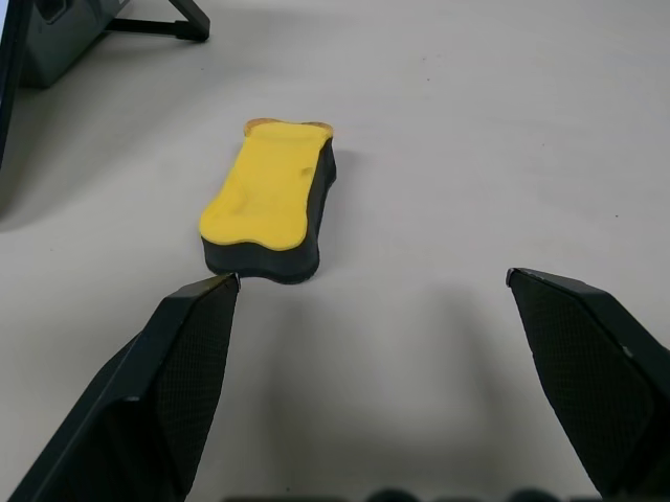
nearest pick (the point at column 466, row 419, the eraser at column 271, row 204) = point at column 466, row 419
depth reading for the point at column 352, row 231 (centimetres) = 15.6
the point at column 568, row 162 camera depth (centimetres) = 18.3
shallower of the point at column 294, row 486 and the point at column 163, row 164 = point at column 294, row 486
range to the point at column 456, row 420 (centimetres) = 10.9
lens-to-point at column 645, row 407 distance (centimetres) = 6.0
